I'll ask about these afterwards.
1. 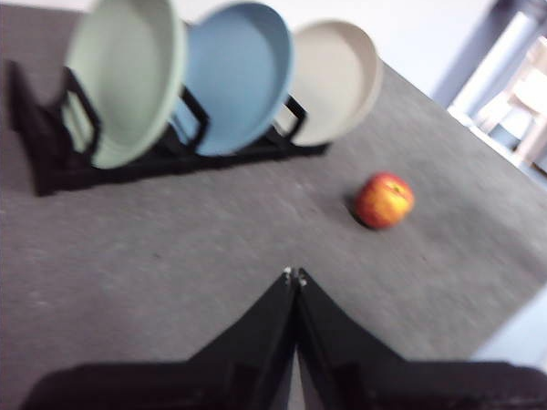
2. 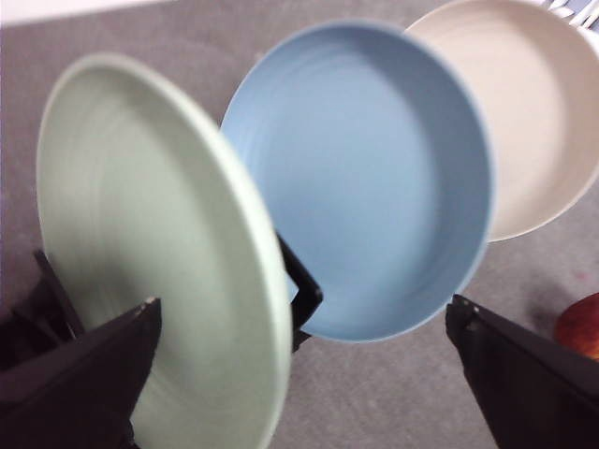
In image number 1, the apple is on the right.
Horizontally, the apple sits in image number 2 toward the right.
